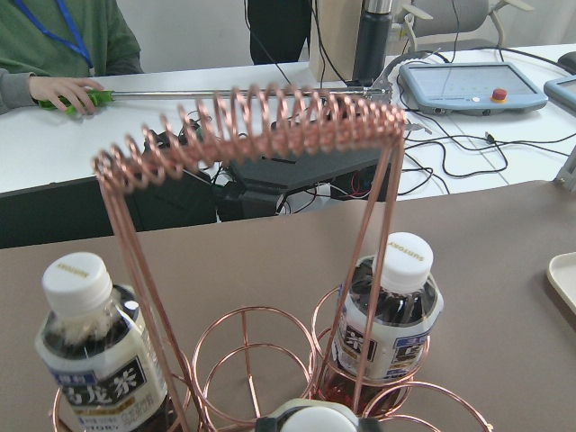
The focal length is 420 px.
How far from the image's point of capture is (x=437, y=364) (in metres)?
0.467

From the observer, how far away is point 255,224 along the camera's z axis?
631 millimetres

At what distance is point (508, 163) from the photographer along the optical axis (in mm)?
849

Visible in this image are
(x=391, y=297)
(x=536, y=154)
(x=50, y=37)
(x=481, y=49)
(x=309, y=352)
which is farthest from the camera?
(x=481, y=49)

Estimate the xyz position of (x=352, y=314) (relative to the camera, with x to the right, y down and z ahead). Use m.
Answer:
(0.045, 0.068, 0.296)

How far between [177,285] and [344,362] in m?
0.279

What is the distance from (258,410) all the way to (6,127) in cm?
84.8

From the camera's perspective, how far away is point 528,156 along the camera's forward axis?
0.869m

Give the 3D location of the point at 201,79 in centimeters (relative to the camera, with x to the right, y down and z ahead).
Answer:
(-21.9, -34.9, 105.3)

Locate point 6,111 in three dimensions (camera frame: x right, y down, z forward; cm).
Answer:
(-63.8, -24.3, 94.3)

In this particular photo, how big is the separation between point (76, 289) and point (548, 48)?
1.502m

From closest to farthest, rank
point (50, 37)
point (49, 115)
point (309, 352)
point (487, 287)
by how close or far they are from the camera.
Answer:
point (309, 352), point (487, 287), point (49, 115), point (50, 37)

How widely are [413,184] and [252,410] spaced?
0.540 m

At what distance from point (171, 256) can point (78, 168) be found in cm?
38.3

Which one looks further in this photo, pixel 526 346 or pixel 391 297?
pixel 526 346

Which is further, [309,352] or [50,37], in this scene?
[50,37]

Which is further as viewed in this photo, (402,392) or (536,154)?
(536,154)

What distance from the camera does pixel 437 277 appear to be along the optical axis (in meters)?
0.563

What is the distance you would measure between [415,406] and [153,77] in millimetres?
952

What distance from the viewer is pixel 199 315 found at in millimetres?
506

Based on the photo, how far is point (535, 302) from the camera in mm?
533

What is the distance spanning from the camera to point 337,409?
6.69 inches

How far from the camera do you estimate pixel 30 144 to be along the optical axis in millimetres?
865
